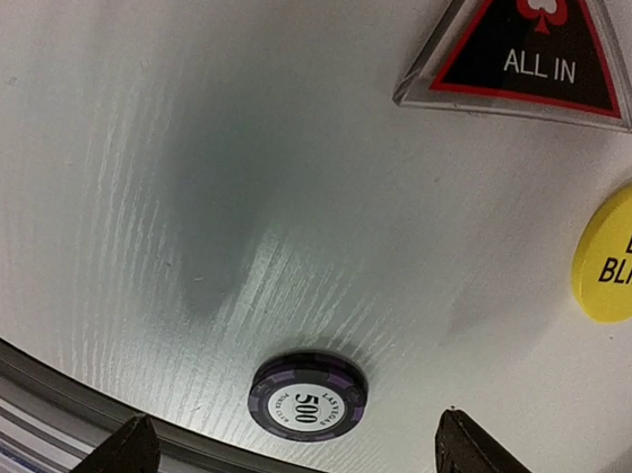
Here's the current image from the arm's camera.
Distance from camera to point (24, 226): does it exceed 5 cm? yes
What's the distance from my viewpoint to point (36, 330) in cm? About 12 cm from the camera.
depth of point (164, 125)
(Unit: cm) Its depth is about 9 cm.
